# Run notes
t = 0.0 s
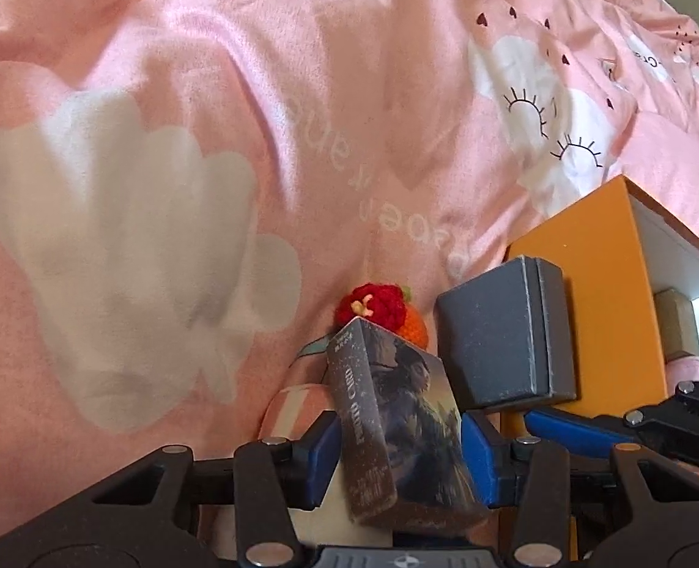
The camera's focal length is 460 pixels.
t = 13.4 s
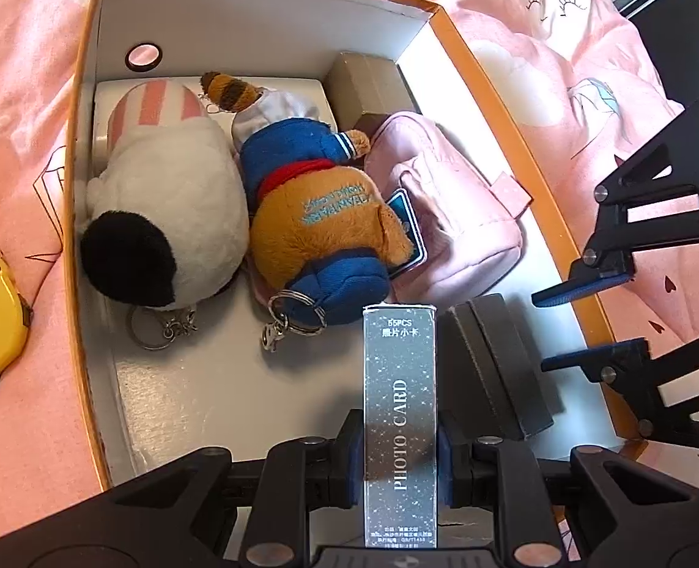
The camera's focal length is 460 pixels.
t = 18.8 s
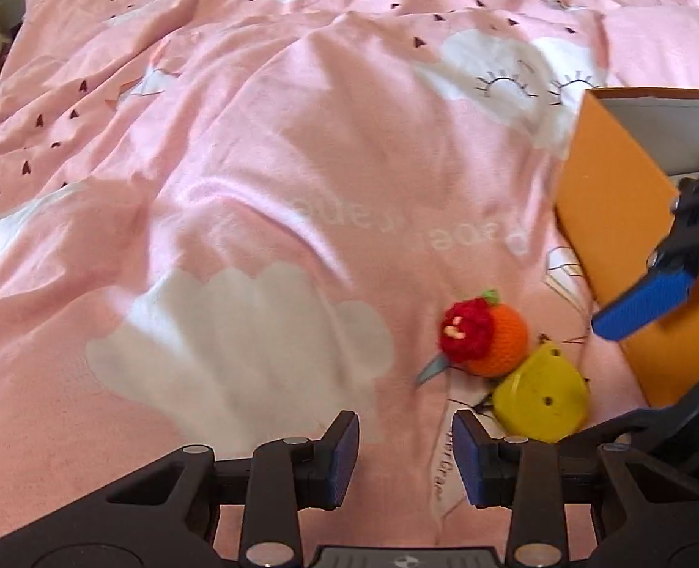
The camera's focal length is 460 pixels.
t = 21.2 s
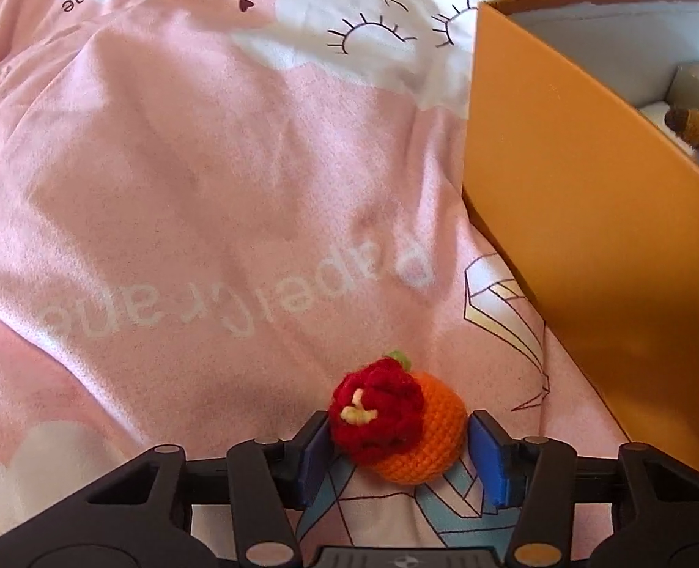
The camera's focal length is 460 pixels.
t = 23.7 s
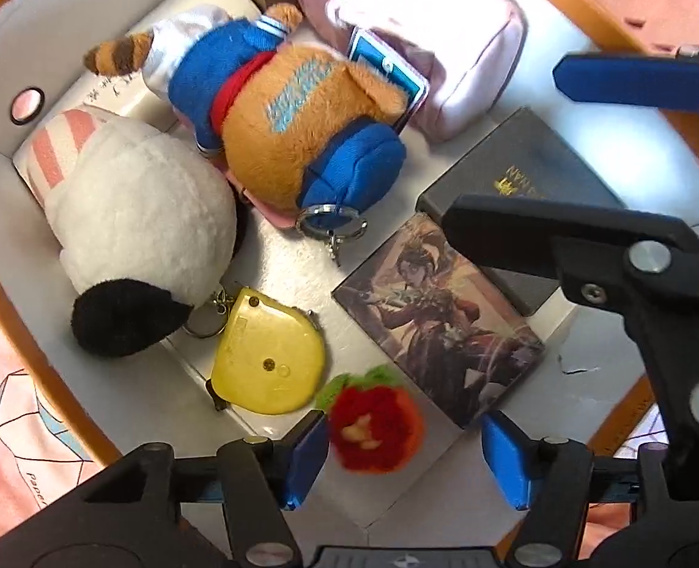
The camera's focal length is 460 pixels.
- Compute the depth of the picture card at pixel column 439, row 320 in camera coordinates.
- ~0.196 m.
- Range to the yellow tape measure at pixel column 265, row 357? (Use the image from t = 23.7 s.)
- ~0.203 m.
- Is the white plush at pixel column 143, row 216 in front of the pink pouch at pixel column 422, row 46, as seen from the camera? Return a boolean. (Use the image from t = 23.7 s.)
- True
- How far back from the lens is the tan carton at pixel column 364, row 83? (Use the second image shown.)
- ~0.275 m.
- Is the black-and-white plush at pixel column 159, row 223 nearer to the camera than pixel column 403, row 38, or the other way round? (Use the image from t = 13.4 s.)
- The black-and-white plush at pixel column 159, row 223.
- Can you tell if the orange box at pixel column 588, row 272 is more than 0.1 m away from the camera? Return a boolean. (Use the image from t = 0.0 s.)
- True
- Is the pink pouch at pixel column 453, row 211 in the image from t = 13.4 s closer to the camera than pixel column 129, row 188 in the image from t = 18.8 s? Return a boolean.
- True
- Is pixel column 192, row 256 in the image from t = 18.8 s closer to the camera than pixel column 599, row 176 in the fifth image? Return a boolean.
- False
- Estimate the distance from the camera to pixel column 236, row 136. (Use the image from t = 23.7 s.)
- ~0.165 m.
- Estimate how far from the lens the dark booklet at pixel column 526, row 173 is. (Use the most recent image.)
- ~0.192 m.
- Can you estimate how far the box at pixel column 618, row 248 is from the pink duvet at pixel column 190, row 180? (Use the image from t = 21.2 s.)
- ~0.174 m.
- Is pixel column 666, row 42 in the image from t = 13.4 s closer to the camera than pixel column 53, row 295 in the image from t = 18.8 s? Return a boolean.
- False
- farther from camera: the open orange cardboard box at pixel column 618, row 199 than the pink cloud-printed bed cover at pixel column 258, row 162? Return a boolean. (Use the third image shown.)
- False
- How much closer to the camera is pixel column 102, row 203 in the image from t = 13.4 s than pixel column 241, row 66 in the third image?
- 0.181 m.
